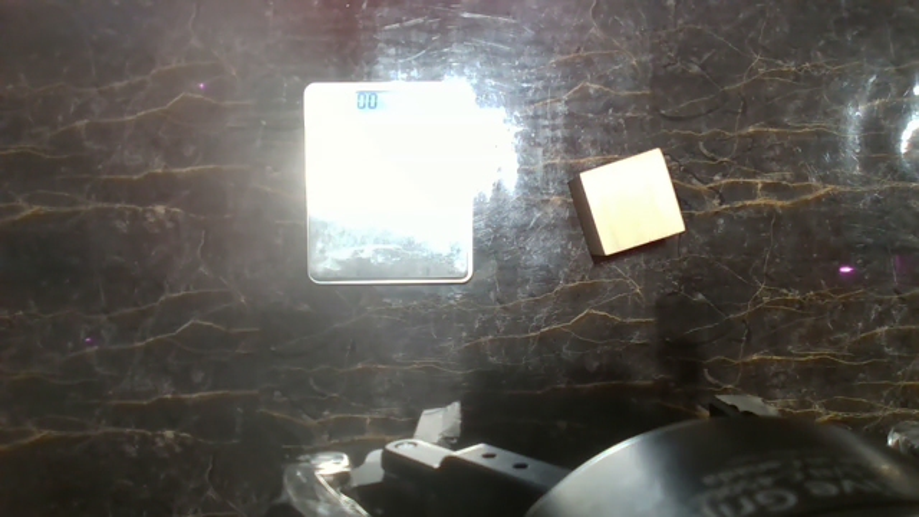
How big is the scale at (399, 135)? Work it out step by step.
True span ≈ 12.8 cm
Edges: (398, 81), (401, 281)
Span in the image = sqrt((401 - 398)^2 + (281 - 81)^2) = 200 px
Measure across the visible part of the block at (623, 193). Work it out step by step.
True span ≈ 4.9 cm
Edges: (613, 162), (639, 244)
Span in the image = sqrt((639 - 613)^2 + (244 - 162)^2) = 86 px
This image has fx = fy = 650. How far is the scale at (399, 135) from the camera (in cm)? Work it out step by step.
Depth = focal length * true span / span in the image = 650 * 12.8 / 200 = 41.6 cm
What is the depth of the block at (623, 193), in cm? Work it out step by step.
Depth = focal length * true span / span in the image = 650 * 4.9 / 86 = 37.0 cm
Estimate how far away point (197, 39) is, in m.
0.421
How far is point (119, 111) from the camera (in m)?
0.423
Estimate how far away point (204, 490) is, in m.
0.428
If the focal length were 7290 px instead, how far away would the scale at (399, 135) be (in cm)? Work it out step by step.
Depth = focal length * true span / span in the image = 7290 * 12.8 / 200 = 466.6 cm
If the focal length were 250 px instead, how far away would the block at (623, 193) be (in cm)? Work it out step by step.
Depth = focal length * true span / span in the image = 250 * 4.9 / 86 = 14.2 cm
